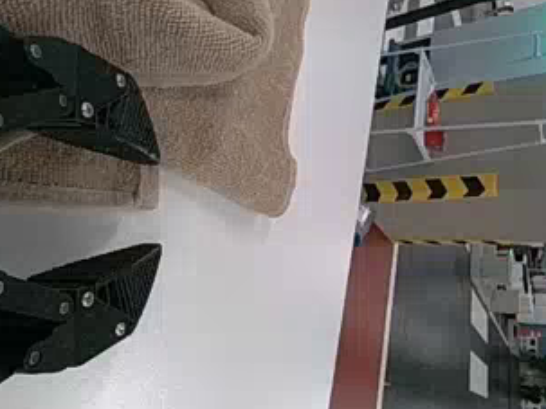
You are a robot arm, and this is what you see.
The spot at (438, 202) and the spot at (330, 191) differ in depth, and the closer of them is the spot at (330, 191).
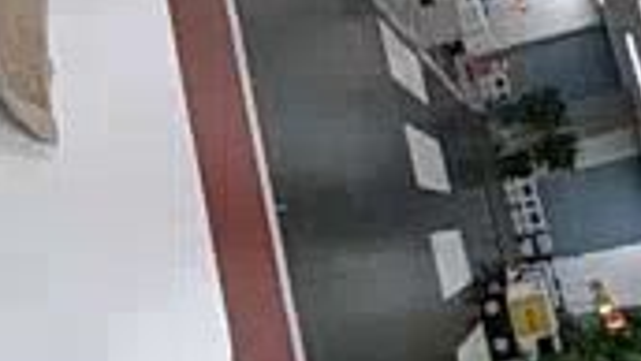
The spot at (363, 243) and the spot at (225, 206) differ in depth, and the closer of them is the spot at (225, 206).
